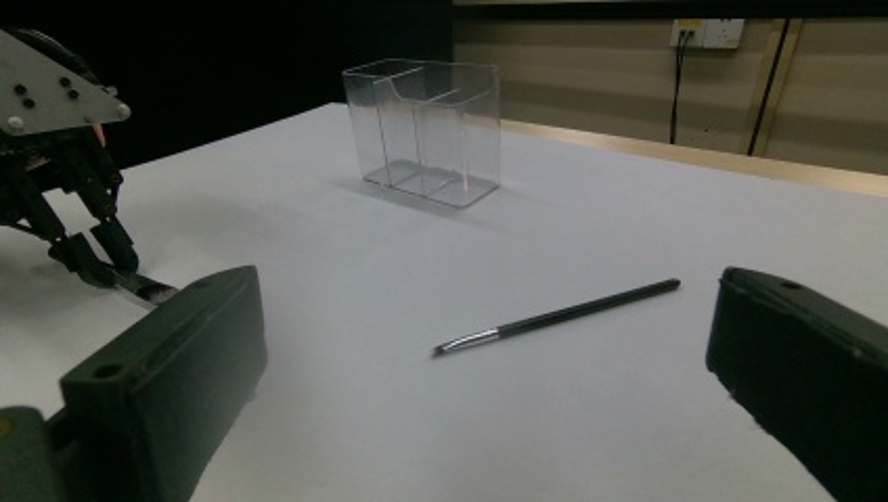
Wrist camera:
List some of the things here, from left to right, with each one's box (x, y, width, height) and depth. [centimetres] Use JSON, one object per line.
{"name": "clear plastic organizer", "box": [341, 59, 160, 148], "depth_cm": 34.9}
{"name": "white wall outlet", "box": [670, 19, 36, 29], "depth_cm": 124.5}
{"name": "white wall outlet", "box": [702, 19, 41, 29], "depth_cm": 122.0}

